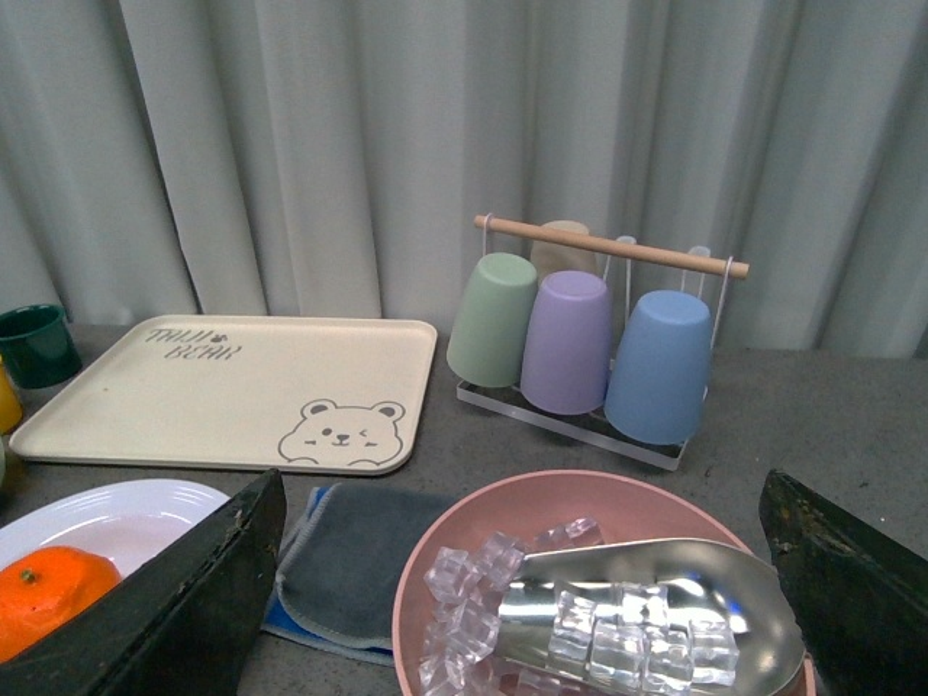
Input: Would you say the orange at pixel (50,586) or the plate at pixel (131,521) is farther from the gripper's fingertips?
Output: plate
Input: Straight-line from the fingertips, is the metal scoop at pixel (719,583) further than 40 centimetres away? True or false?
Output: False
